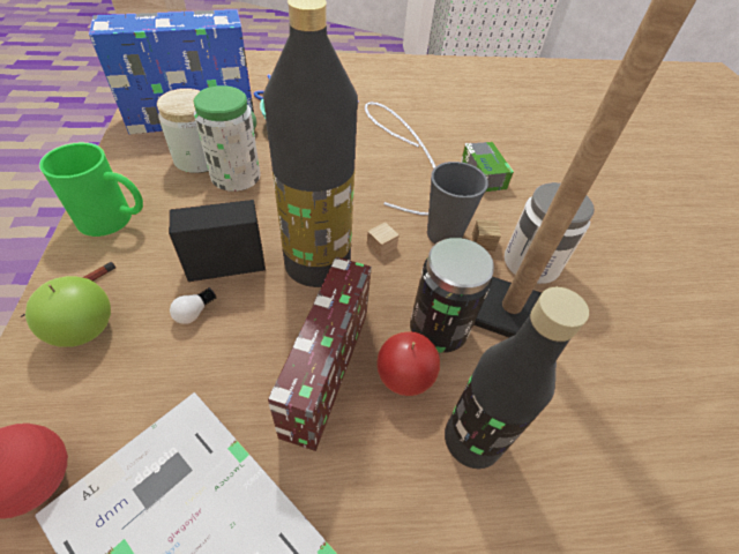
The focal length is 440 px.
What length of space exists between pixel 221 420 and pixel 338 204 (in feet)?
0.827

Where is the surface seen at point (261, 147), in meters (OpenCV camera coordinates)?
(-0.181, -0.218, 0.745)

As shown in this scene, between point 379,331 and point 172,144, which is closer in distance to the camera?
point 379,331

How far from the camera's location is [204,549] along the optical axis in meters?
0.363

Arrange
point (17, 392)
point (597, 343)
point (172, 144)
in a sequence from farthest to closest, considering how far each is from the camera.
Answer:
point (172, 144)
point (597, 343)
point (17, 392)

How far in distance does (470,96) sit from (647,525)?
0.772 metres

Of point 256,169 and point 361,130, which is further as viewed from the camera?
point 361,130

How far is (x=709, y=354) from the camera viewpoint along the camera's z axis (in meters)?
0.536

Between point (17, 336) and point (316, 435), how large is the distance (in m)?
0.361

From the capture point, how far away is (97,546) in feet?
1.181

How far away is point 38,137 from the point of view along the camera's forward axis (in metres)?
2.082

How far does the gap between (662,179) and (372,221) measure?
1.692ft

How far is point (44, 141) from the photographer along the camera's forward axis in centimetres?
206.8

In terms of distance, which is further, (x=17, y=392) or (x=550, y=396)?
(x=17, y=392)

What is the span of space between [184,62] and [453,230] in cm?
48.8

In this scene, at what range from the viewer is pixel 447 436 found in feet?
1.445

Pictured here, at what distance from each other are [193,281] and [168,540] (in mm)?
290

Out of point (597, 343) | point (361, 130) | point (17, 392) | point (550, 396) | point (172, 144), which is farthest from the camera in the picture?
point (361, 130)

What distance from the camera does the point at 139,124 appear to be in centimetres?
73.5

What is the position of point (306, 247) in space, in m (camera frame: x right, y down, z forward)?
(-0.072, -0.034, 0.508)

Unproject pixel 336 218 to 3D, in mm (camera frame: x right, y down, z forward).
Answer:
(-36, -64, 484)

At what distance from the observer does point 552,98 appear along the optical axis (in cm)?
91.4

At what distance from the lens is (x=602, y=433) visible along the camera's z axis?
465 millimetres
